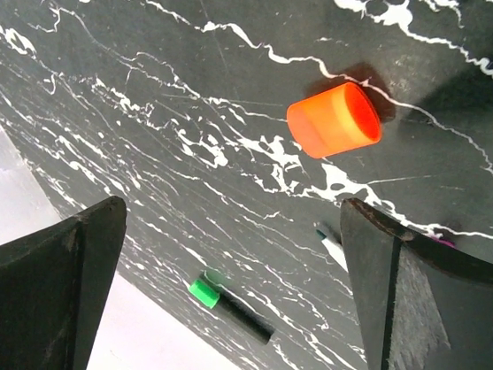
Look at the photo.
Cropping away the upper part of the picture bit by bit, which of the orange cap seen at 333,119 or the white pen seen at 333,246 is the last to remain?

the white pen

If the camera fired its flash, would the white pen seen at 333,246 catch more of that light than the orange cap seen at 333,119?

no

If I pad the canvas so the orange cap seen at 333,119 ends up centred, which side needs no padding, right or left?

left

